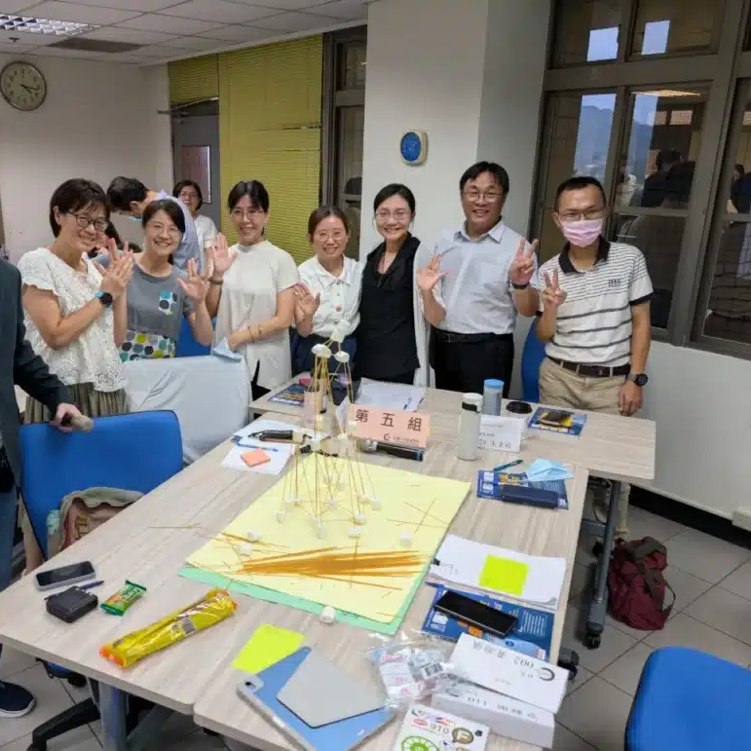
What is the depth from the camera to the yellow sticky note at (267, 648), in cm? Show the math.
Edges: (233, 667), (293, 631)
True size parallel to the image plane ≈ 13.8 cm
Apparent size = sqrt((293 - 233)^2 + (667 - 631)^2) = 70 px
Focal length ≈ 670 px
Distance = focal length * true size / apparent size = 670 * 13.8 / 70 = 132.1 cm
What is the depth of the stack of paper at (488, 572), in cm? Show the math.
Edges: (435, 555), (562, 585)
True size parallel to the image plane ≈ 30.3 cm
Apparent size = sqrt((562 - 435)^2 + (585 - 555)^2) = 130 px
Distance = focal length * true size / apparent size = 670 * 30.3 / 130 = 156.2 cm
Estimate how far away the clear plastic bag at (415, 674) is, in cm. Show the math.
Edges: (373, 666), (452, 666)
True size parallel to the image plane ≈ 14.5 cm
Apparent size = 452 - 373 = 79 px
Distance = focal length * true size / apparent size = 670 * 14.5 / 79 = 123.0 cm
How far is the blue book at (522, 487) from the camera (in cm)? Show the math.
Edges: (476, 481), (567, 495)
True size parallel to the image plane ≈ 27.4 cm
Apparent size = sqrt((567 - 476)^2 + (495 - 481)^2) = 92 px
Distance = focal length * true size / apparent size = 670 * 27.4 / 92 = 199.5 cm
